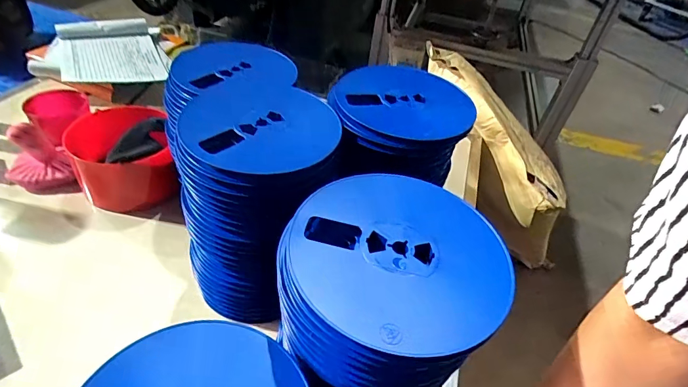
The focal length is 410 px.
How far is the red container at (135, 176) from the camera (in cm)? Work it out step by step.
Opposite edges: (68, 157), (172, 157)
Actual size ≈ 18.2 cm
Size in the image = 172 - 68 = 104 px
Depth = focal length × actual size / size in the image = 410 × 18.2 / 104 = 71.8 cm
